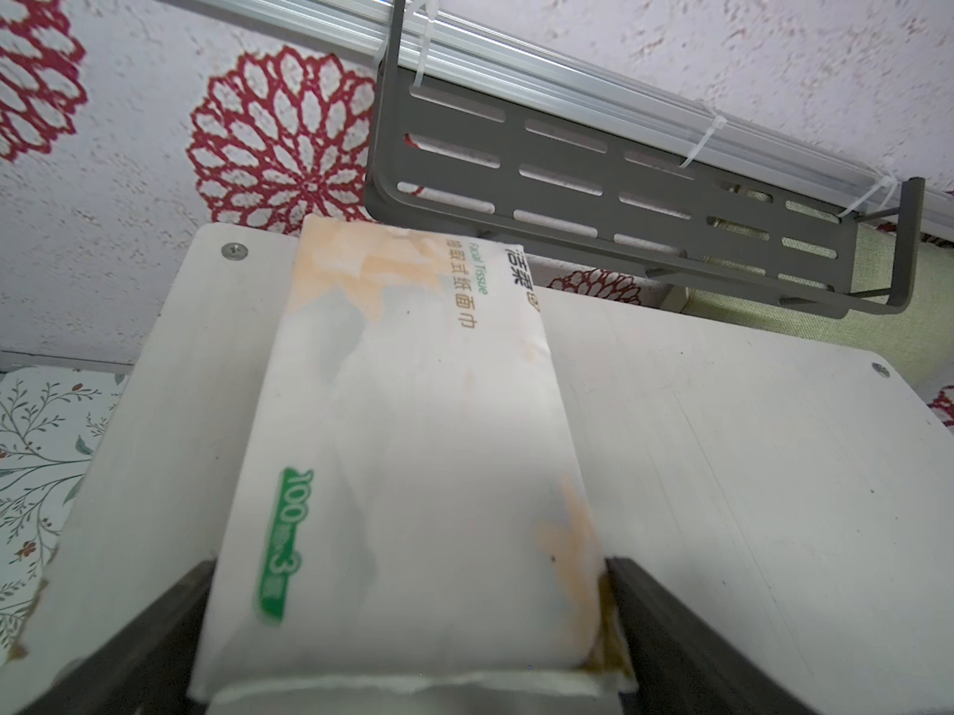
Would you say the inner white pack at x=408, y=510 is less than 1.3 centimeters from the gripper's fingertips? no
